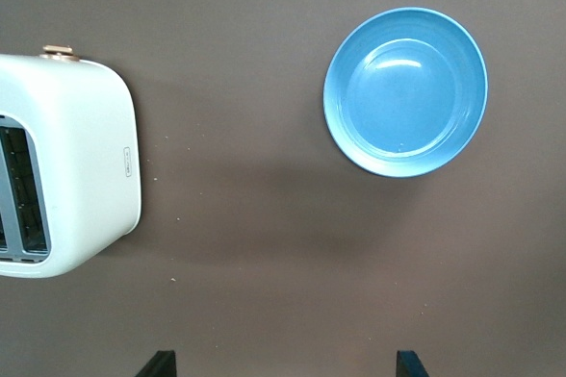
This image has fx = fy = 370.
Query: State the lateral offset of the blue plate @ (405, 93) with respect to the gripper tips. Use inches. Positive means right.
Result: +5.1
Query: Does the white toaster appear on the left or right relative to the tool tip?
Result: left
Query: what's the forward distance to the blue plate from the fingertips along the tool axis
Use inches.
Result: 12.8
Query: If the gripper moves 6 inches in the direction it points, is it still short of the white toaster, or not? Answer yes or no.
Result: yes
